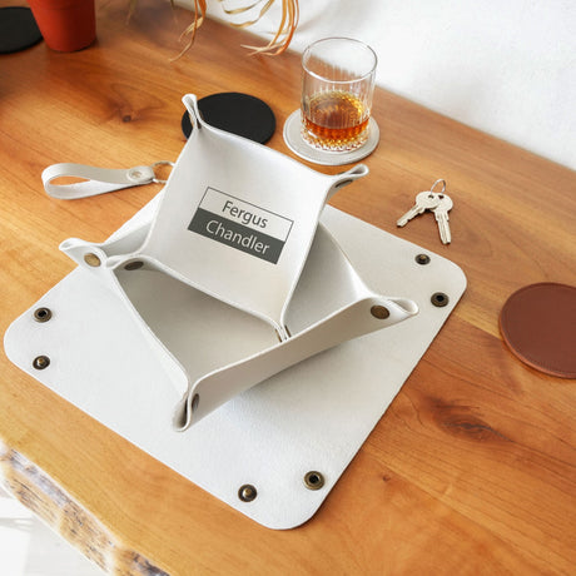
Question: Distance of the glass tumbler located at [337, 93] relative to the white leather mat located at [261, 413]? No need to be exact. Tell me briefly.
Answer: approx 14 in

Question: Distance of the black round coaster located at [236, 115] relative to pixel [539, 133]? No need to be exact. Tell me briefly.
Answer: approx 12 in

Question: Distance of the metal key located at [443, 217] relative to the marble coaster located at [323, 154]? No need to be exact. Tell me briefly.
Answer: approx 6 in

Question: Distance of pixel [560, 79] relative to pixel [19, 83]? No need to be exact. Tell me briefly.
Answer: approx 22 in

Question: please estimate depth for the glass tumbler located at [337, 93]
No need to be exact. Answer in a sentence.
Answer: Its depth is about 40 in.

